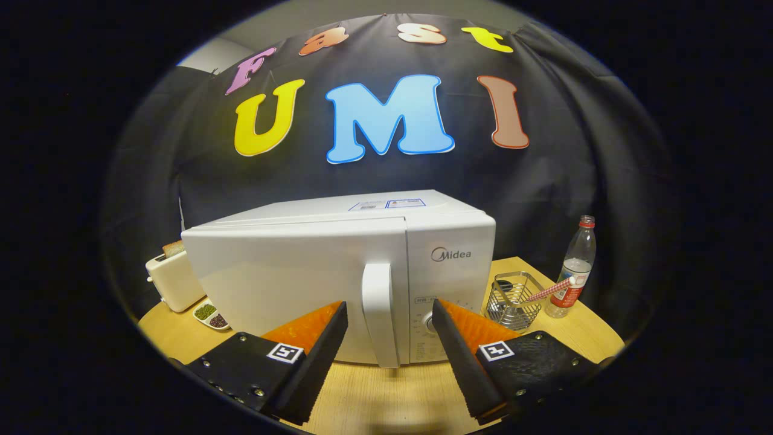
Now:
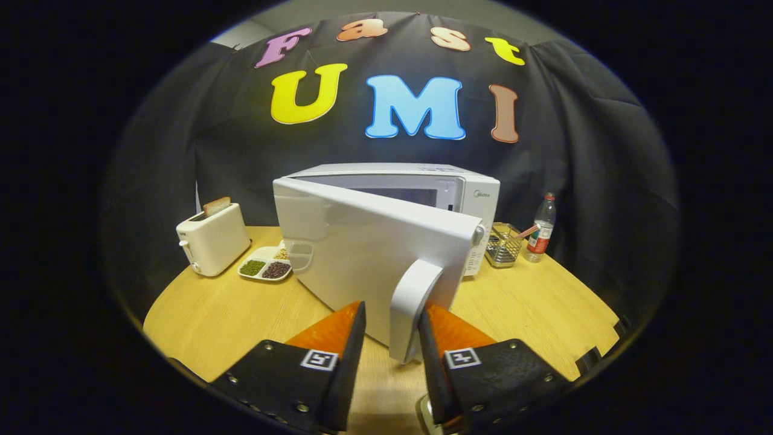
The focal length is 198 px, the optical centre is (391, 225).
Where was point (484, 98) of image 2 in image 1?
[474, 93]
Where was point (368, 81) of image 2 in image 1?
[328, 95]
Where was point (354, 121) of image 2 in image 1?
[315, 145]
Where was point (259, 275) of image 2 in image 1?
[207, 322]
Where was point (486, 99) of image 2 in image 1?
[477, 95]
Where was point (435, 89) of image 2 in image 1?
[406, 90]
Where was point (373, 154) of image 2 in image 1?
[338, 185]
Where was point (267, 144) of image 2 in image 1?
[233, 179]
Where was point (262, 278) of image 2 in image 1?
[209, 325]
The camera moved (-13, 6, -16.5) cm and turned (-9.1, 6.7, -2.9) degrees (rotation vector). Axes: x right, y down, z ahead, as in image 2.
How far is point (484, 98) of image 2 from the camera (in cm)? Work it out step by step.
In image 1: (474, 93)
Lens distortion: too large to triangulate
Depth: about 52.3 cm
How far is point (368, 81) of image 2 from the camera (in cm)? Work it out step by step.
In image 1: (328, 95)
Lens distortion: too large to triangulate
Depth: about 50.8 cm
